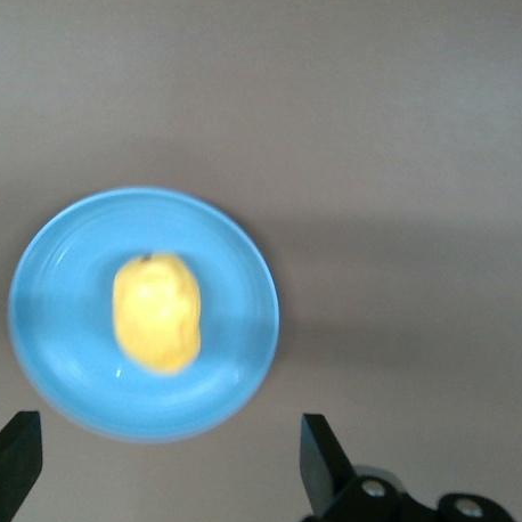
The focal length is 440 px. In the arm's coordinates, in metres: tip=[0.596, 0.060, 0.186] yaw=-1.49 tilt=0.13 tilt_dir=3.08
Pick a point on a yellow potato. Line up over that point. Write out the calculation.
Yellow potato: pixel (156, 312)
Where the gripper would land: (190, 302)
Error right in the image ≈ -0.021 m
Error up in the image ≈ -0.004 m
Image right, in the arm's axes = (cos(yaw), sin(yaw)) = (cos(-1.49), sin(-1.49)) = (0.081, -0.997)
Image up, in the arm's axes = (-sin(yaw), cos(yaw)) = (0.997, 0.081)
Move = error right · image right + error up · image up = -0.021 · (0.081, -0.997) + (-0.004) · (0.997, 0.081) = (-0.006, 0.021) m
New position = tip + move = (0.596, 0.060) + (-0.006, 0.021) = (0.590, 0.081) m
Distance to move = √((-0.006)² + 0.021²) = 0.022 m
Lined up before moving (within 0.02 m)? 0.022 ≥ 0.02, so no
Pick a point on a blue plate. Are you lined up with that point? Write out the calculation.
Blue plate: pixel (54, 352)
Where the gripper would land: (190, 302)
Error right in the image ≈ -0.109 m
Error up in the image ≈ -0.053 m
Image right, in the arm's axes = (cos(yaw), sin(yaw)) = (cos(-1.49), sin(-1.49)) = (0.081, -0.997)
Image up, in the arm's axes = (-sin(yaw), cos(yaw)) = (0.997, 0.081)
Move = error right · image right + error up · image up = -0.109 · (0.081, -0.997) + (-0.053) · (0.997, 0.081) = (-0.062, 0.104) m
New position = tip + move = (0.596, 0.060) + (-0.062, 0.104) = (0.534, 0.164) m
Distance to move = √((-0.062)² + 0.104²) = 0.121 m
Lined up (within 0.02 m)? 0.121 ≥ 0.02, so no
